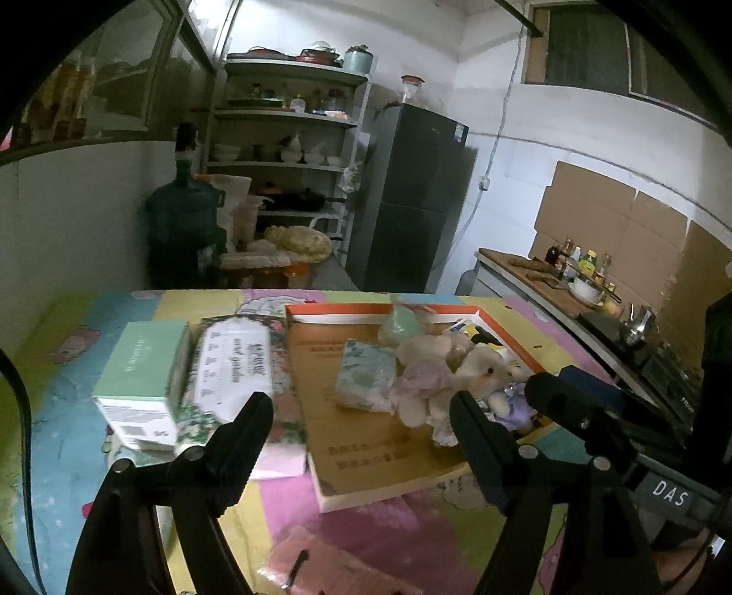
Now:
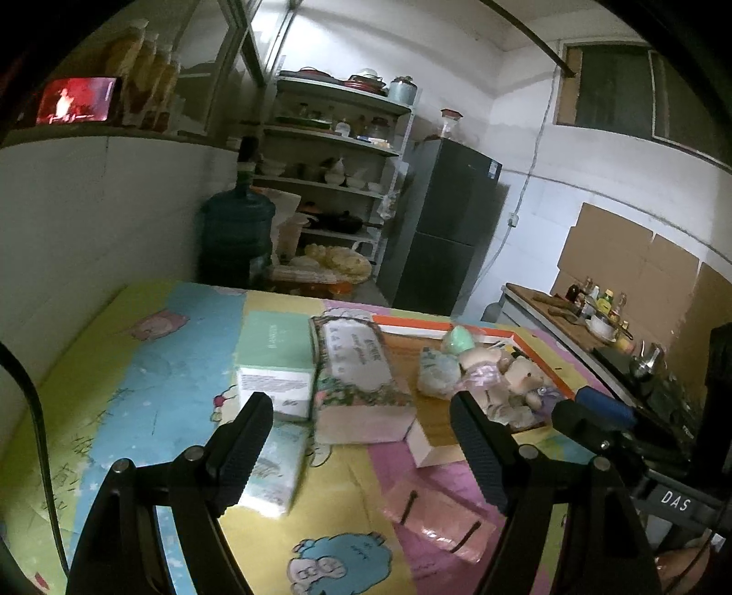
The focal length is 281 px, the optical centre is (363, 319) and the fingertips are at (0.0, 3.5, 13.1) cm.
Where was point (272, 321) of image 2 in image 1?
[144, 333]
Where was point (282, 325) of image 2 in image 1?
[150, 339]
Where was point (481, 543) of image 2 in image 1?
out of view
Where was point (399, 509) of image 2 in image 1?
[285, 574]
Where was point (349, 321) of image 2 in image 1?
[241, 320]
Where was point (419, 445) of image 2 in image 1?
[315, 488]
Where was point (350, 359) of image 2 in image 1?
[220, 376]
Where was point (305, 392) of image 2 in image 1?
[168, 423]
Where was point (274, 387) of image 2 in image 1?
[136, 418]
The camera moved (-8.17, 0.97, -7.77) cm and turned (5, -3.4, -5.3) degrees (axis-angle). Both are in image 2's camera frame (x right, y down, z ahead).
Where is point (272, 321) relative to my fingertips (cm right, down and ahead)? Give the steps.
Same point in image 1: (144, 333)
Lens distortion: too large to triangulate
Depth by eye ≈ 26.6 cm
Right of the camera ≈ -8.9 cm
Down from the camera ≈ 0.2 cm
From the fingertips = (right, down, depth) - fingertips = (-8.9, 0.2, 26.6) - (0.0, 3.5, 13.1) = (-8.9, -3.3, 13.5) cm
Is that point where the fingertips would close? no
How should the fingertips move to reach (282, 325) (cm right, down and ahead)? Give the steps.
Same point in image 1: (150, 339)
Lens distortion: too large to triangulate
Depth by eye ≈ 26.3 cm
Right of the camera ≈ -7.8 cm
Down from the camera ≈ 0.6 cm
From the fingertips = (right, down, depth) - fingertips = (-7.8, 0.6, 26.3) - (0.0, 3.5, 13.1) = (-7.8, -2.9, 13.2) cm
Is that point where the fingertips would close? no
